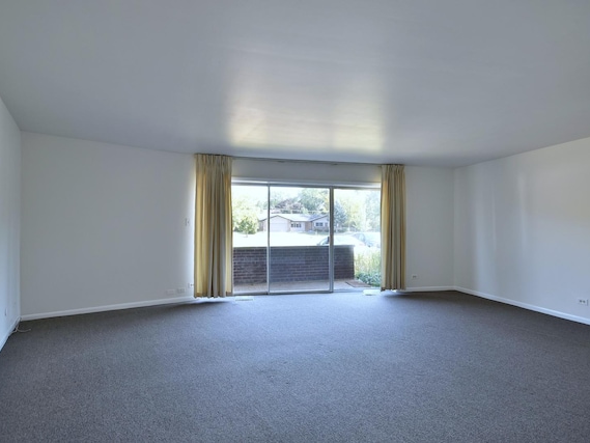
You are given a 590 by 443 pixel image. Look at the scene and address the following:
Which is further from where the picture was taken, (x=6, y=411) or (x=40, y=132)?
(x=40, y=132)

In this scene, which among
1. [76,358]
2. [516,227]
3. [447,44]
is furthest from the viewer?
[516,227]

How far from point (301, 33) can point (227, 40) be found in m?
0.50

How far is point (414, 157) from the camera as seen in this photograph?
21.0ft

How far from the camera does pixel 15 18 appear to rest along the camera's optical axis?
215 cm

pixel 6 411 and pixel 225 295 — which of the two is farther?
pixel 225 295

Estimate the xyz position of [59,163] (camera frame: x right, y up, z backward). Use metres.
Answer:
(-3.37, 0.83, -5.06)

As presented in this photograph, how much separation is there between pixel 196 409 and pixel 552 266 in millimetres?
5468

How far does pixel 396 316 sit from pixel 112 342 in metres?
3.80

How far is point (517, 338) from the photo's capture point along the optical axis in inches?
171

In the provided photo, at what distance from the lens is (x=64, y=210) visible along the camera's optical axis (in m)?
5.10

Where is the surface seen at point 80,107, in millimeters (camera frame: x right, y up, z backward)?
(-2280, 1211, -3756)

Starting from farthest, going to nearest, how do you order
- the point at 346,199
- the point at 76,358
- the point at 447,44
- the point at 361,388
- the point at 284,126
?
1. the point at 346,199
2. the point at 284,126
3. the point at 76,358
4. the point at 361,388
5. the point at 447,44

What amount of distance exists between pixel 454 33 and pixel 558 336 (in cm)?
405

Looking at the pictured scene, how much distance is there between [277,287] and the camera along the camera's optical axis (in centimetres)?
678

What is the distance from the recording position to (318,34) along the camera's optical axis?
2.30m

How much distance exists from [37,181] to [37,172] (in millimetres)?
115

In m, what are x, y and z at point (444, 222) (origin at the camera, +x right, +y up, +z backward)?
(3.10, -0.02, -7.47)

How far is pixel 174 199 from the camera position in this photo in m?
6.00

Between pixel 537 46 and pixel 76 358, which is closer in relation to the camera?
pixel 537 46

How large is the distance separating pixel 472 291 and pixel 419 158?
2.84 m

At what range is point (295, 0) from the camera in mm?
1954

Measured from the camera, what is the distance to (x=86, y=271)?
5255 mm
